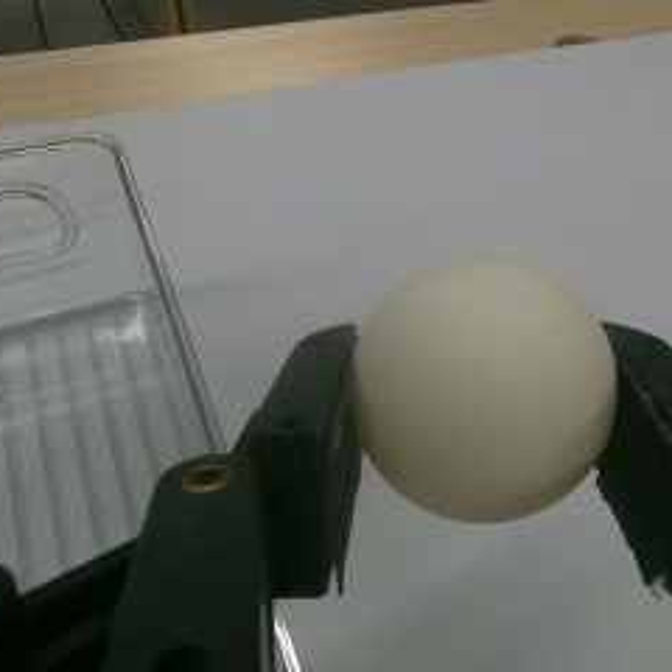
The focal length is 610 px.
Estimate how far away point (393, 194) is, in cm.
29.8
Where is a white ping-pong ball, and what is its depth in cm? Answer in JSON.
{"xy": [485, 393], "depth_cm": 7.1}
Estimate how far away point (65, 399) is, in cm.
21.3
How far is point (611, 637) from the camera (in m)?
0.193
